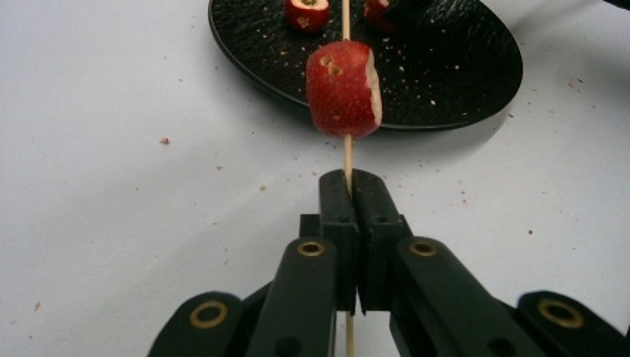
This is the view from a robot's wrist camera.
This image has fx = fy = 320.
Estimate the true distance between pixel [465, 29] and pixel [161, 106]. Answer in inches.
8.7

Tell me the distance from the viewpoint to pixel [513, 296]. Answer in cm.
13.9

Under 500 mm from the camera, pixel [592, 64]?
Yes

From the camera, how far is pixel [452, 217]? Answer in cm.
16.0

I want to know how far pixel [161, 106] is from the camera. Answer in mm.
177

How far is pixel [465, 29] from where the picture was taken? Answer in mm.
241

